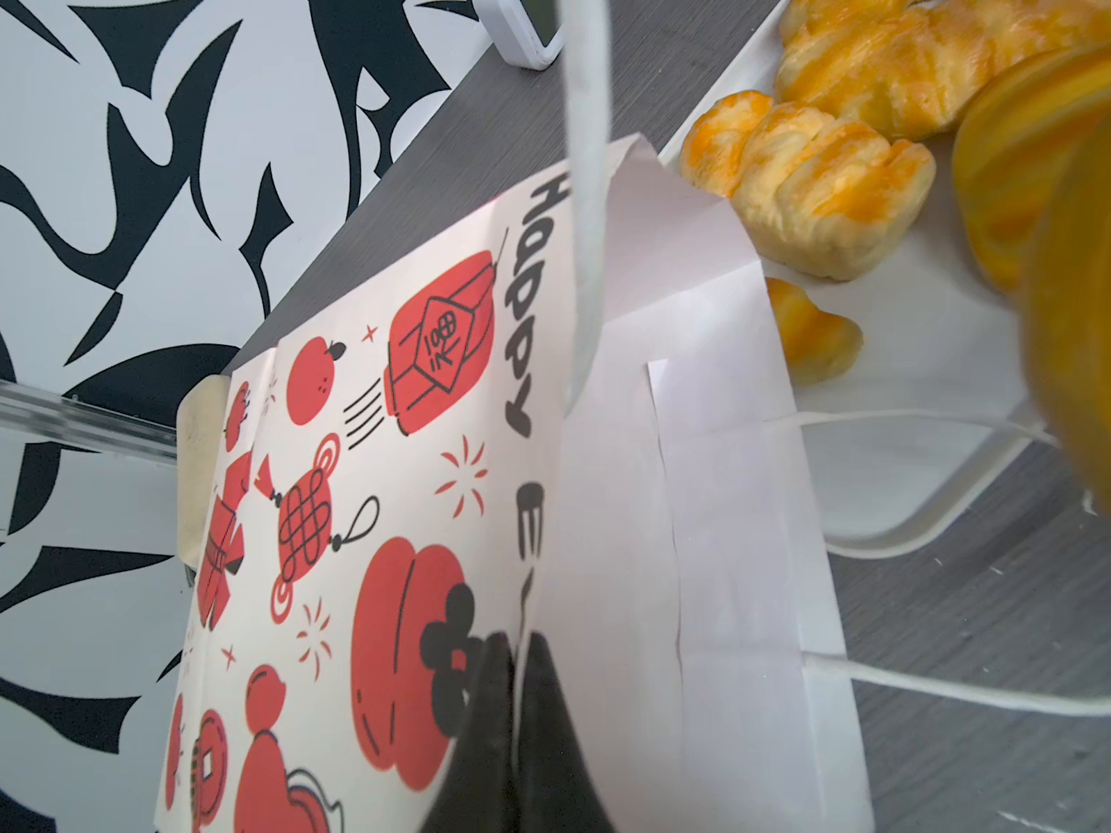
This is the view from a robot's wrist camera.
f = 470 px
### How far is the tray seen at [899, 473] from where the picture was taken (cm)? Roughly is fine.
19

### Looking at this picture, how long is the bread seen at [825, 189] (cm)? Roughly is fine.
11

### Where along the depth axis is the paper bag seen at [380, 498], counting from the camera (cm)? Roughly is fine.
15

